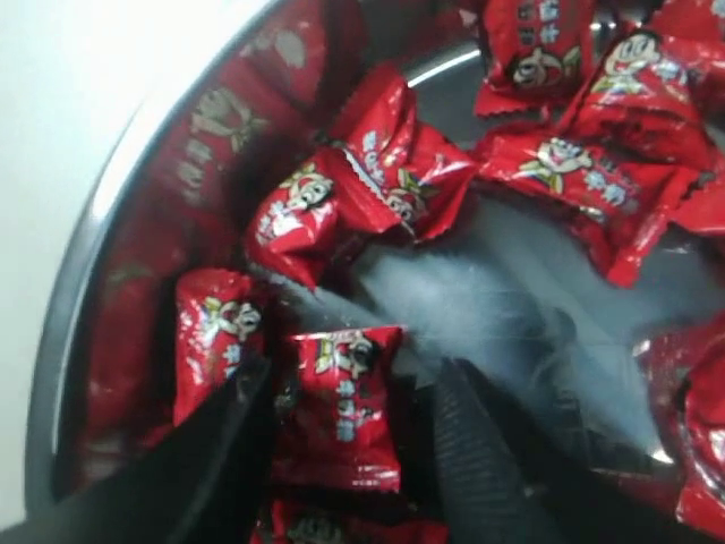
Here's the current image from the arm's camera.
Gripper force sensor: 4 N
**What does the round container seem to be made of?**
Shiny metal

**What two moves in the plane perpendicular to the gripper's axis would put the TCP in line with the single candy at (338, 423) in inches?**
Needs 0.2 inches left and 0.2 inches down to point at the single candy at (338, 423).

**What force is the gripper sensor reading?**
4 N

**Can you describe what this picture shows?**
A gripper reaches down into a shiny round metal container holding small red wrapped candies printed with a cartoon face and pale lettering.

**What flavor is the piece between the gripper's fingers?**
I can't tell its flavor from a photo.

